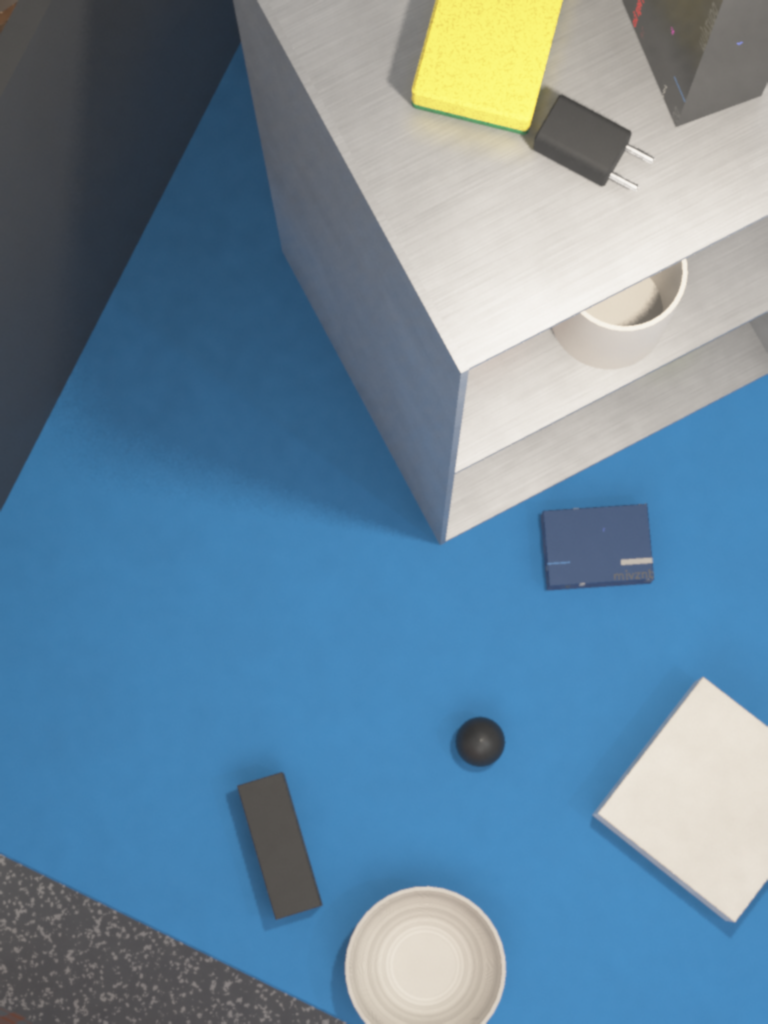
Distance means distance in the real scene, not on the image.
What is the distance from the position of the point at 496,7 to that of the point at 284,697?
756 mm

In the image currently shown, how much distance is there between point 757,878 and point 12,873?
1.050 m

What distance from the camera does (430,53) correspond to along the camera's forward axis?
1.145 metres

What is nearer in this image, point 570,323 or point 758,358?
point 570,323

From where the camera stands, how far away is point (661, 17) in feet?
3.633

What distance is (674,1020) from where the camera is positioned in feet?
5.537

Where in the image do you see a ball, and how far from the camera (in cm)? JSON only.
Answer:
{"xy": [480, 741], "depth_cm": 168.6}

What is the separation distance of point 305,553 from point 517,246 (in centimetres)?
65.3

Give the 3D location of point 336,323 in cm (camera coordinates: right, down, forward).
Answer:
(-3.9, -15.7, 166.5)

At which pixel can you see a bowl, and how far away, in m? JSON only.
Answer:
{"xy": [425, 960], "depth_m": 1.694}

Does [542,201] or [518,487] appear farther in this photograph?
[518,487]

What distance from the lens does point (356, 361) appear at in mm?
1663

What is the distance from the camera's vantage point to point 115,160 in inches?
64.12

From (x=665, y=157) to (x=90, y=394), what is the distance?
0.763m

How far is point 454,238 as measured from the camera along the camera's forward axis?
115.2 centimetres

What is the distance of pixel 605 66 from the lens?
3.836 feet

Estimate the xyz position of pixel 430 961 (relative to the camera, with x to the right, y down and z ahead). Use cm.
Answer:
(3.9, 38.0, 169.4)

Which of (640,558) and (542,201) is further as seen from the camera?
(640,558)

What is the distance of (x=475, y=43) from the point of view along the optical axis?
1.146m
